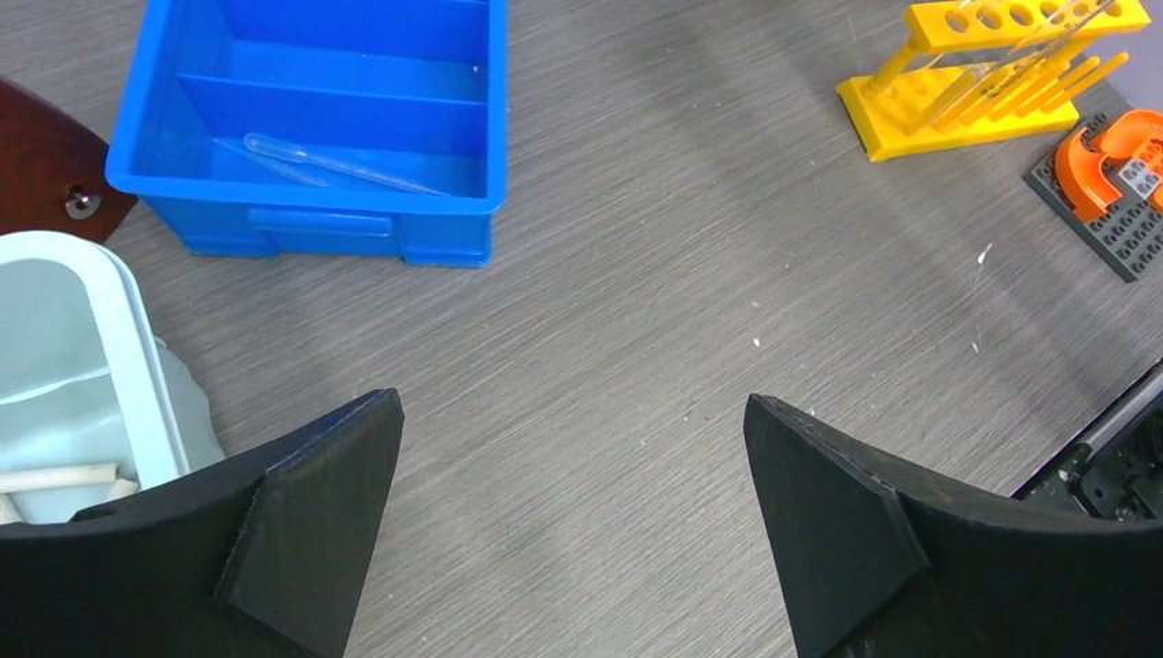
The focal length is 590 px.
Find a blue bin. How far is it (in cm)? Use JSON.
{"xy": [349, 51], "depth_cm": 43.1}
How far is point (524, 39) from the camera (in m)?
0.47
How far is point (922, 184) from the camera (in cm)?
50.6
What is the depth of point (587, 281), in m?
0.42
